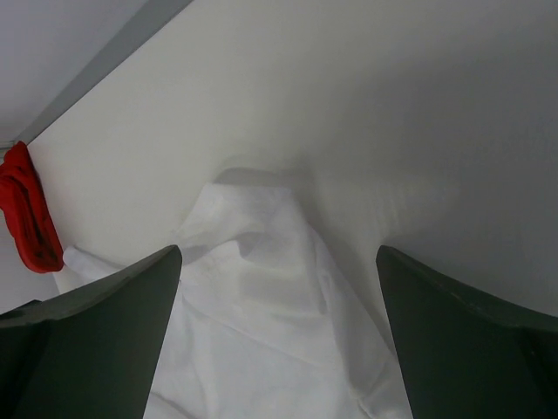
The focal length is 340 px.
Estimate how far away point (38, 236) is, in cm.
59.5
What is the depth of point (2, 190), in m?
0.606
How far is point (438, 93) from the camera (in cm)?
12.6
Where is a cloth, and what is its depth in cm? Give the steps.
Location: (22, 198)
Opposite edges: (6, 153), (45, 272)
Span in the image = sqrt((45 - 6)^2 + (272 - 153)^2) = 125 px
True span: about 21.6 cm
Depth = focal length * true span / span in the image = 340 * 21.6 / 125 = 58.8 cm
